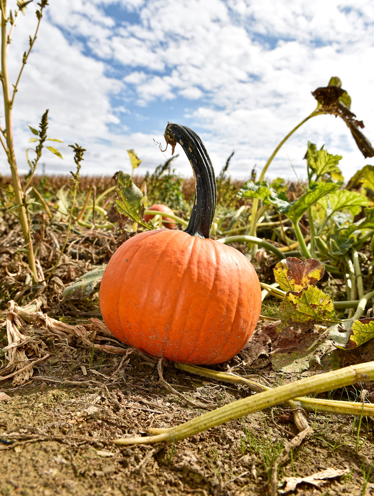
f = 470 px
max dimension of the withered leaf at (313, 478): 5.2 cm
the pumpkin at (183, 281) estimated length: 23.5 cm
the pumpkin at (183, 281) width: 15.7 cm
